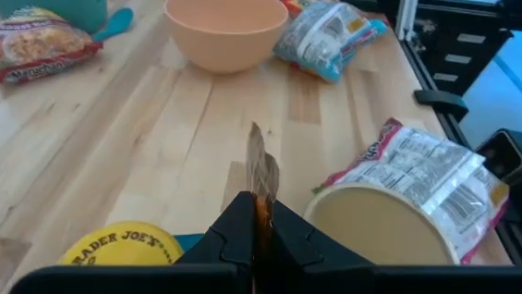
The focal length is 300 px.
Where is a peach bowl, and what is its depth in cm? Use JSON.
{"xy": [227, 18], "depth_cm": 42.1}
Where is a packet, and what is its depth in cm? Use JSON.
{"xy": [28, 46], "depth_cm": 33.6}
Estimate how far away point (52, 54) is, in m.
0.350
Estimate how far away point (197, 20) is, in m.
0.411
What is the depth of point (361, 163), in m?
0.248
